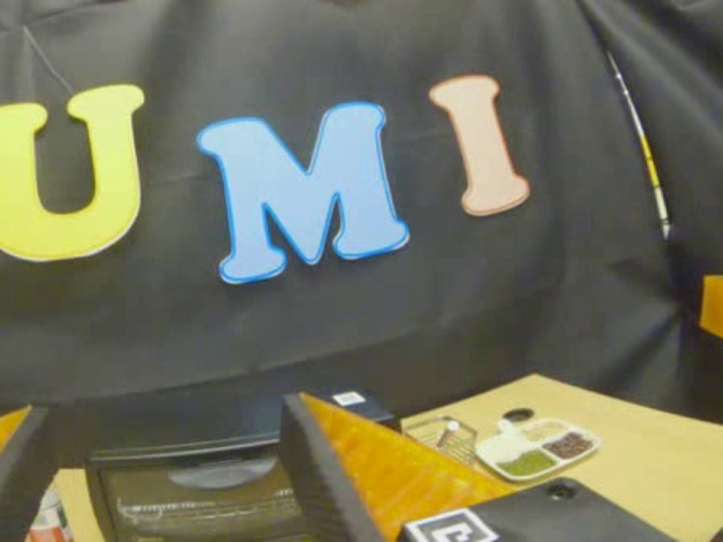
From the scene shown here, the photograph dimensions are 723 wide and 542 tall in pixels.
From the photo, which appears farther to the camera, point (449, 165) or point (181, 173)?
point (449, 165)

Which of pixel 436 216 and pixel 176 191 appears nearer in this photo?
pixel 176 191

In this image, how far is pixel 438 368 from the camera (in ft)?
2.448

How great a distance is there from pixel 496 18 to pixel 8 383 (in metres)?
0.996

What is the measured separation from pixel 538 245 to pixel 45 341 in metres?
0.725

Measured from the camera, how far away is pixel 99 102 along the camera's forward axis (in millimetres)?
602

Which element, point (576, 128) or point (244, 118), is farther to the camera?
point (576, 128)

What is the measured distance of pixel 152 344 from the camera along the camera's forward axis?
0.635 metres

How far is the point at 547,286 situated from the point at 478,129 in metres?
0.287

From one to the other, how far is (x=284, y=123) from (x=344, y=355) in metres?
0.369

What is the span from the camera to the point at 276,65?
26.69 inches

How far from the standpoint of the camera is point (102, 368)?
61.4cm

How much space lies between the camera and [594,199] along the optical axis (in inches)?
30.88

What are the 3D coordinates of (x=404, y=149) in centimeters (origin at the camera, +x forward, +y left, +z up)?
(72.4, -6.7, 19.0)

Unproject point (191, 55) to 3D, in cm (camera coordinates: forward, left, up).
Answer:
(64.8, 22.9, 35.0)

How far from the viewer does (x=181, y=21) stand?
25.25 inches

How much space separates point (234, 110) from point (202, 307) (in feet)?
1.015

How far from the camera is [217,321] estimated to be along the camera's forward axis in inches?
26.06

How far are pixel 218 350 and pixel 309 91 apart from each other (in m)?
0.426

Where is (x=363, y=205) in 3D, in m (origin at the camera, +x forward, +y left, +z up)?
(0.705, -0.004, 0.099)

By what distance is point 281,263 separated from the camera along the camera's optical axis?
0.677 metres
